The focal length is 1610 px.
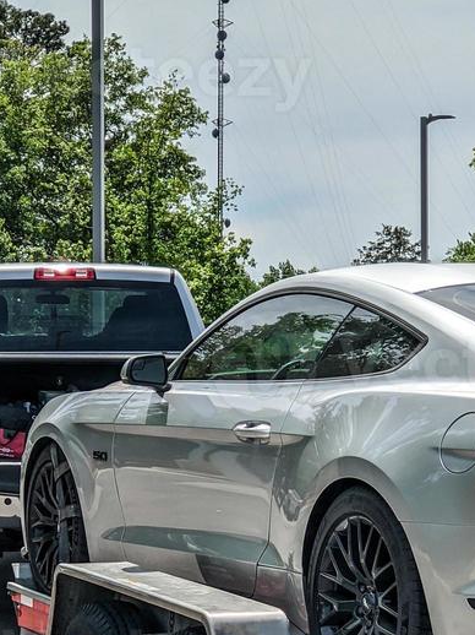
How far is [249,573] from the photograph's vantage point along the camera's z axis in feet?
19.5

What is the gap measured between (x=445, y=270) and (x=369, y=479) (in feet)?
3.91

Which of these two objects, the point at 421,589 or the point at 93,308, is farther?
the point at 93,308

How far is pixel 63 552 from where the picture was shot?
7.66m

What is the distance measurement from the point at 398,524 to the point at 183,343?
17.9 feet

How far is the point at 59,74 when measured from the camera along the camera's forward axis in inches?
1863

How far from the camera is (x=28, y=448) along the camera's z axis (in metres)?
8.06

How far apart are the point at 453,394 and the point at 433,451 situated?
0.67 feet

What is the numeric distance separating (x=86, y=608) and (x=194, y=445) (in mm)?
859

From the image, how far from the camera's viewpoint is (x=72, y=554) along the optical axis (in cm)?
757

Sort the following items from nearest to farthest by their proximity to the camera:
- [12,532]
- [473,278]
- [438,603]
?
1. [438,603]
2. [473,278]
3. [12,532]

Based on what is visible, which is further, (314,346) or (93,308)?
(93,308)

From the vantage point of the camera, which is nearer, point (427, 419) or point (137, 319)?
point (427, 419)

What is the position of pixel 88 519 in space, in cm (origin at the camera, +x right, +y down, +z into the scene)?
(-68, 92, 736)

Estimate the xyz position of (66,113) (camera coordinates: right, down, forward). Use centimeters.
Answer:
(-499, -595, 4732)

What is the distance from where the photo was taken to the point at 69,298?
413 inches

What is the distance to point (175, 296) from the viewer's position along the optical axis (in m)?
10.5

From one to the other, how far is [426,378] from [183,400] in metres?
1.61

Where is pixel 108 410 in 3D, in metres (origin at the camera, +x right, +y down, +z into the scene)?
(-0.58, 0.41, 7.22)

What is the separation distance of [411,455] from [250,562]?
1.19 m

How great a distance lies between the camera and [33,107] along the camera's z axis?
44.9 m

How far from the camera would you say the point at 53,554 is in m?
7.83

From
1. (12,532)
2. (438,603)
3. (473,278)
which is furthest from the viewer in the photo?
(12,532)
